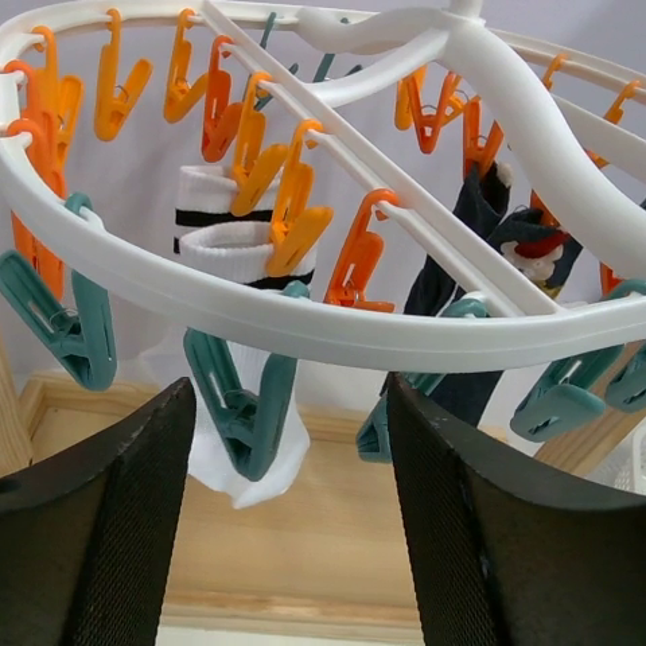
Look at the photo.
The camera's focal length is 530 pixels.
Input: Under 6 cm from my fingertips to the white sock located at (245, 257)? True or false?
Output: False.
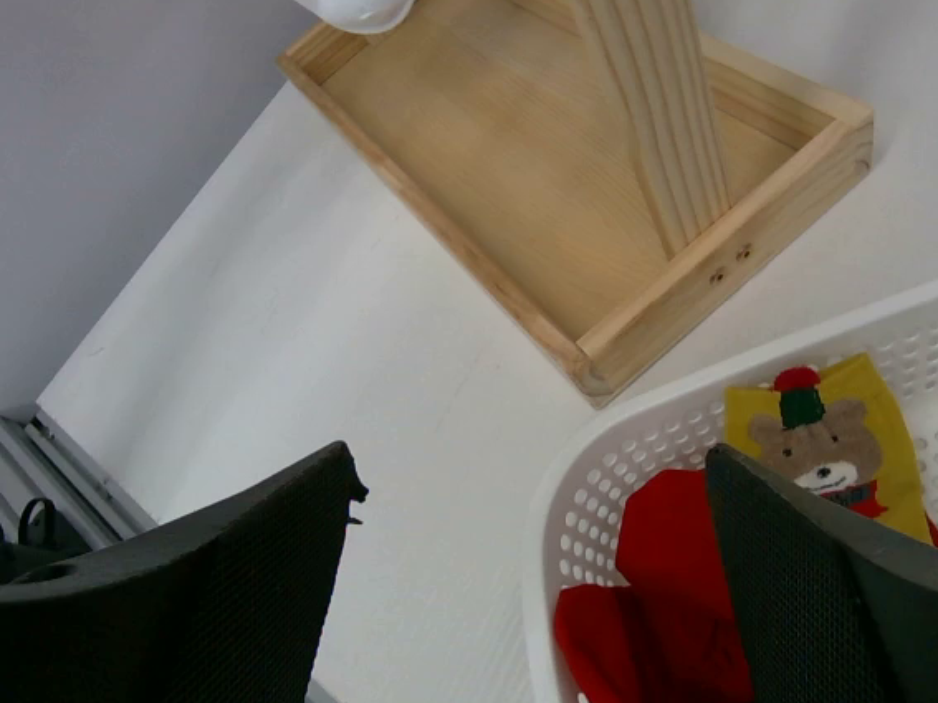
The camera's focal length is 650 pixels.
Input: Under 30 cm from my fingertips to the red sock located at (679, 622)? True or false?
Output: True.
